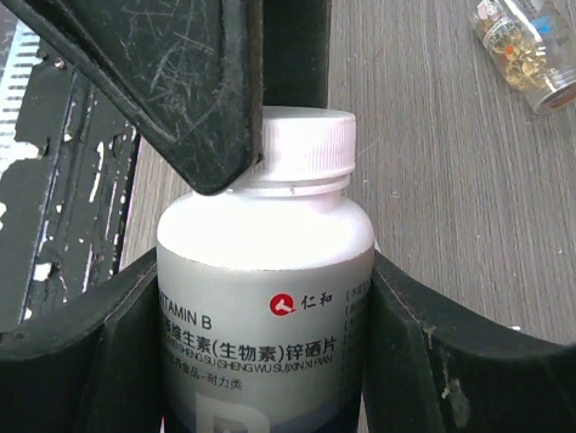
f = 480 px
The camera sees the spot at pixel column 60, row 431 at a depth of 2.6in.
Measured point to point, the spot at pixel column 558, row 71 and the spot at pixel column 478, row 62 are 2.6in apart.
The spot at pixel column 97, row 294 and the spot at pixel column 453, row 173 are 11.6in apart.
